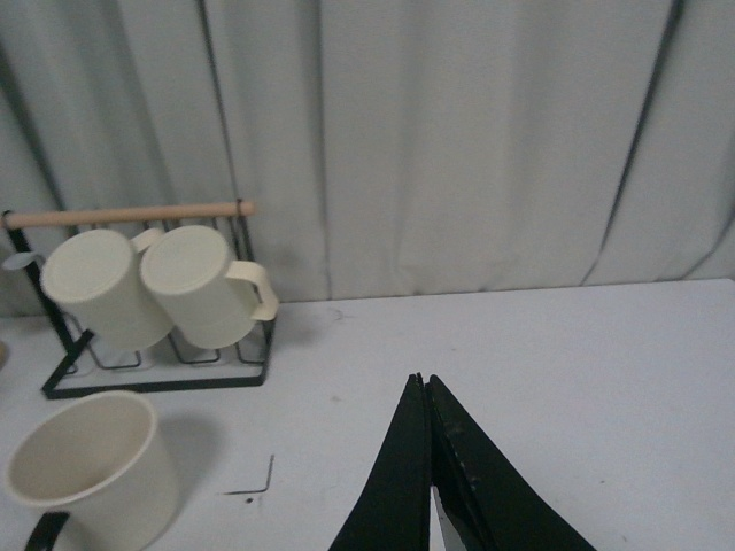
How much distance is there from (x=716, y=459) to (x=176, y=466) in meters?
0.468

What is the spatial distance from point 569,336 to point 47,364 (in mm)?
604

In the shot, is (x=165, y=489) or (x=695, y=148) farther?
(x=695, y=148)

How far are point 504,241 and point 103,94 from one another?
0.451m

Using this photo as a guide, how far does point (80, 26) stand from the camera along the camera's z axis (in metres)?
0.394

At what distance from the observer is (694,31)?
1.350ft

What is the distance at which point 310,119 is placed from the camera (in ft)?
1.469

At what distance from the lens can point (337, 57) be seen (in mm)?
408

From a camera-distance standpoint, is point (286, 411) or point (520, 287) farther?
point (520, 287)

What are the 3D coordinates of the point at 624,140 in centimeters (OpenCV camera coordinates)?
(26.4, -14.5, 46.8)

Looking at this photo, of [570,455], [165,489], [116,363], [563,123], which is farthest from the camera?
[116,363]

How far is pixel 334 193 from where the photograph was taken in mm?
490

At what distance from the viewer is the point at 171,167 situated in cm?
46.5

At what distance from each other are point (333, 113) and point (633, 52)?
284 mm

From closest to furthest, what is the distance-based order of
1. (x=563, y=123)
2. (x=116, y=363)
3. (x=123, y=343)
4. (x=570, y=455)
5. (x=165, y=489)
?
1. (x=165, y=489)
2. (x=570, y=455)
3. (x=123, y=343)
4. (x=563, y=123)
5. (x=116, y=363)

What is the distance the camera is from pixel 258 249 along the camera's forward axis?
1.775 feet

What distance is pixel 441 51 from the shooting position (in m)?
0.416

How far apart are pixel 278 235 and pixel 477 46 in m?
0.283

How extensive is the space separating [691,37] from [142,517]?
608 millimetres

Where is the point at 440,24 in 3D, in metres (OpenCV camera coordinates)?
(0.064, -0.228, 0.403)

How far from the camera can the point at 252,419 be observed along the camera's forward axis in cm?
44.2

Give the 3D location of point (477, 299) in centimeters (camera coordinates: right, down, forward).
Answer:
(14.4, 2.4, 60.6)

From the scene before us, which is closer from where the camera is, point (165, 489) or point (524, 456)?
point (165, 489)
